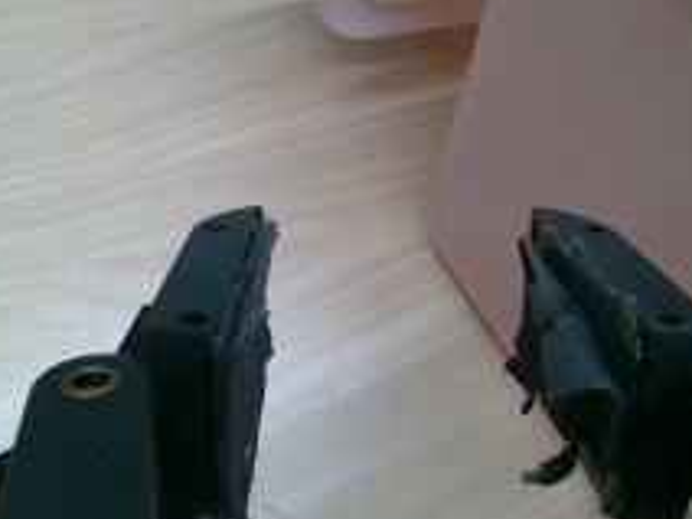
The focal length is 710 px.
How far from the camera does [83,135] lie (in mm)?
253

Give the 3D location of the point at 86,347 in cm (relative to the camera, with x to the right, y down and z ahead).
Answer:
(-7.4, 2.5, 20.1)

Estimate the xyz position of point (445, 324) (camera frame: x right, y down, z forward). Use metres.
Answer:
(0.031, 0.020, 0.221)

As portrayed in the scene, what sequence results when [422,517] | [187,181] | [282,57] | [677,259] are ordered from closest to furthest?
1. [677,259]
2. [422,517]
3. [187,181]
4. [282,57]

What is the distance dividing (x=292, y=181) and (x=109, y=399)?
0.621 feet

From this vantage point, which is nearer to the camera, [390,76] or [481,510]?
[481,510]

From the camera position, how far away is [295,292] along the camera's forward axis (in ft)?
0.728

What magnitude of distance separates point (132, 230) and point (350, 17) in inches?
4.62

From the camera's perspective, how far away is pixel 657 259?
0.149 meters

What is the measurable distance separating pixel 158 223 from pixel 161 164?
2.8 cm

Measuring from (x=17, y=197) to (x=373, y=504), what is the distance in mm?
150

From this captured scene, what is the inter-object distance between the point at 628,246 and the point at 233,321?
52 mm

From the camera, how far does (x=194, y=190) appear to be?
0.243 metres

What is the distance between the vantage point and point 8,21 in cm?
28.9

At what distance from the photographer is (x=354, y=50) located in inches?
12.05

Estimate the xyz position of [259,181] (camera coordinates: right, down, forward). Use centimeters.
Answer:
(-3.1, -2.8, 25.0)

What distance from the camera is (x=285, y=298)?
0.220 m

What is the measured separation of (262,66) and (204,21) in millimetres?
40

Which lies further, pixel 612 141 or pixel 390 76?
pixel 390 76

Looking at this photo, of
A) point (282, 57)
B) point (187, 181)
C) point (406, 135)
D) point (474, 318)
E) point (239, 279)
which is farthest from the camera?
point (282, 57)

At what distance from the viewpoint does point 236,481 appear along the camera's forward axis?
0.265 feet

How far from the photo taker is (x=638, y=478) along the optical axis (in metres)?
0.079

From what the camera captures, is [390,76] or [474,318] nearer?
[474,318]
